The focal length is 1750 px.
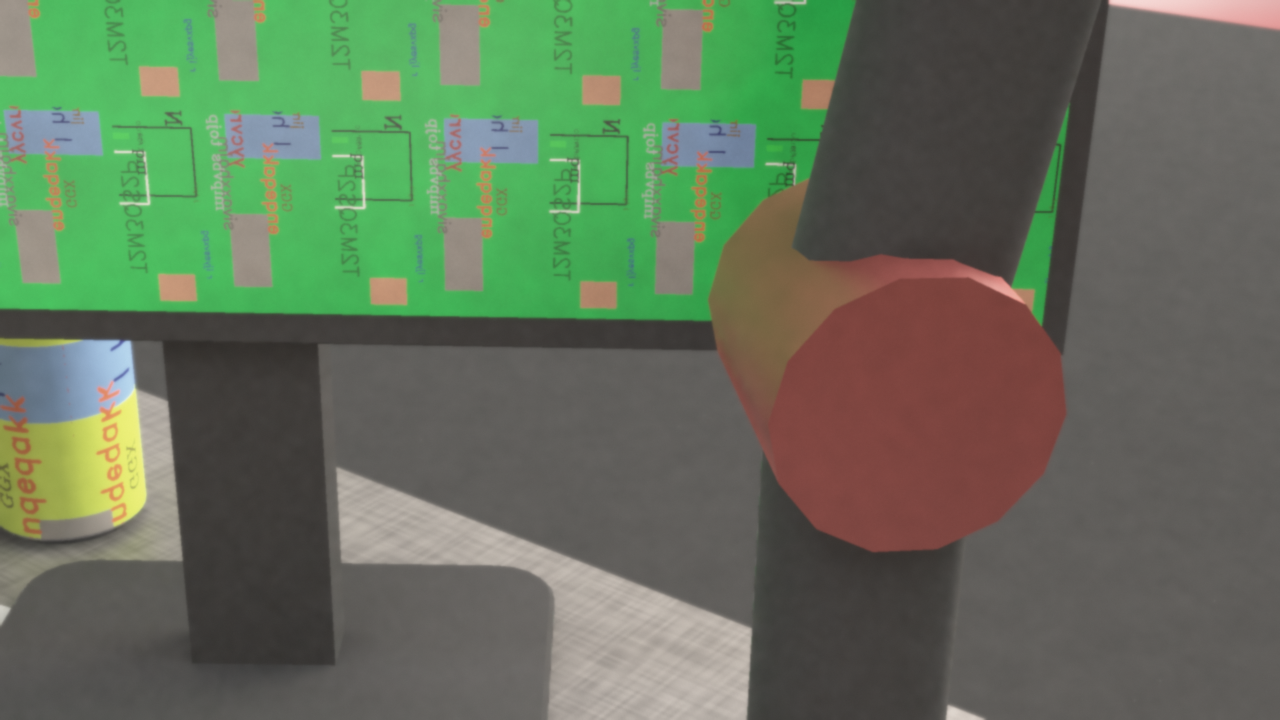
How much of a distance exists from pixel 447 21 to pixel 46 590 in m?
0.314

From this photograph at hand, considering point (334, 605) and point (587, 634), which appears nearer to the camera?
point (334, 605)

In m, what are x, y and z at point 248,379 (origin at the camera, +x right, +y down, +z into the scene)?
(-0.140, 0.007, 0.626)

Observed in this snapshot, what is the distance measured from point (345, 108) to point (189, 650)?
9.28 inches

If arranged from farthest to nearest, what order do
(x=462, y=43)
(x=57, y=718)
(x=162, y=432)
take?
(x=162, y=432) → (x=57, y=718) → (x=462, y=43)

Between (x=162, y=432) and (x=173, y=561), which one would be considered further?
(x=162, y=432)

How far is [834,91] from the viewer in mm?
456

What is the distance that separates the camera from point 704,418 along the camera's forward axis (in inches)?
93.07

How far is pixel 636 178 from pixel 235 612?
0.761ft

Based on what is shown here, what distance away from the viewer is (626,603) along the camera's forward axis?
74.1 centimetres

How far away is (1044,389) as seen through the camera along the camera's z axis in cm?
45.0

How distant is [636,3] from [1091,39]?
14.9cm

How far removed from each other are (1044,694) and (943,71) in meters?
1.456

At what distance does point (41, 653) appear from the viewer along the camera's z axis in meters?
0.678

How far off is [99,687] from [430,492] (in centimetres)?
149.6

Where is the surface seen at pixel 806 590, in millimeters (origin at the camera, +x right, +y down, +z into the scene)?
(46, 64, 489)

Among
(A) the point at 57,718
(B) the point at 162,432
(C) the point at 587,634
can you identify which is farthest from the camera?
(B) the point at 162,432

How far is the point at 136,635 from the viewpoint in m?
0.691

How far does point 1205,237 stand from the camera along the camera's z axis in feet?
10.149

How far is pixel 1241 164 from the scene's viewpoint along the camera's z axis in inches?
138.05

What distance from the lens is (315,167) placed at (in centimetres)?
58.5

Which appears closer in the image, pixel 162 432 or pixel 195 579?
pixel 195 579

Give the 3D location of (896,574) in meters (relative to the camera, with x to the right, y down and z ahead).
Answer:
(0.071, 0.059, 0.482)
